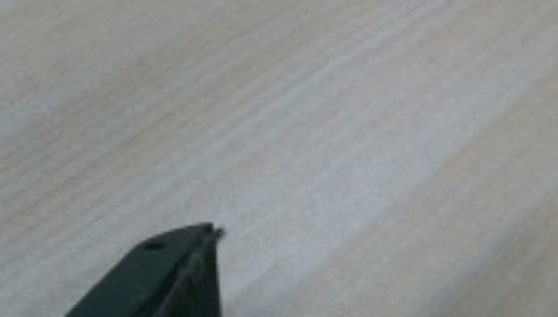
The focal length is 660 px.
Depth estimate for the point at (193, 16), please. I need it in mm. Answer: 146 mm
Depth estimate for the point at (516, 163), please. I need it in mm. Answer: 133 mm
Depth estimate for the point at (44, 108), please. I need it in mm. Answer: 134 mm
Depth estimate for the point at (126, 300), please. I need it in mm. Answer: 75 mm
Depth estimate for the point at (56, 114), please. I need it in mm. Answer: 133 mm
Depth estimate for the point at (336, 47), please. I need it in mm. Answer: 145 mm
